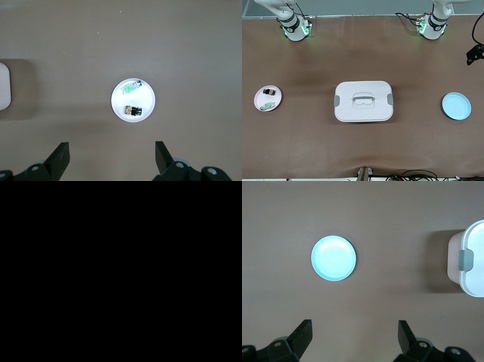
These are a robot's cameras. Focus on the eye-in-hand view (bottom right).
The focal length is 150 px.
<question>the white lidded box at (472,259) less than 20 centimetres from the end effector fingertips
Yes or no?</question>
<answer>no</answer>
